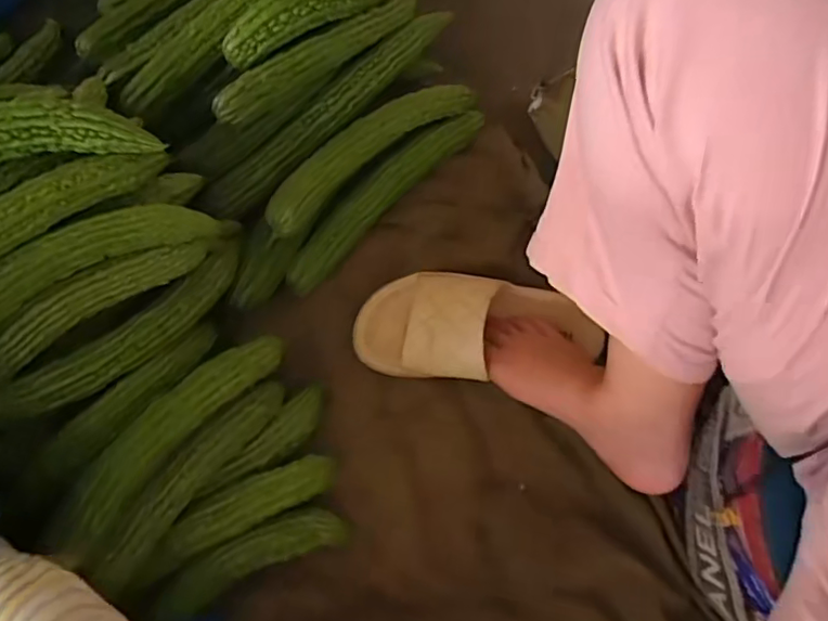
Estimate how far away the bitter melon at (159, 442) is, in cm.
54.1
